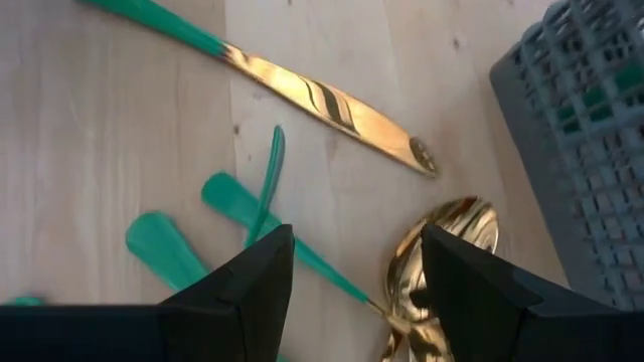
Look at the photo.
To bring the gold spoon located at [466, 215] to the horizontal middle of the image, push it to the left.
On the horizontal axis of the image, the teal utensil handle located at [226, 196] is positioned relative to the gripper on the left.
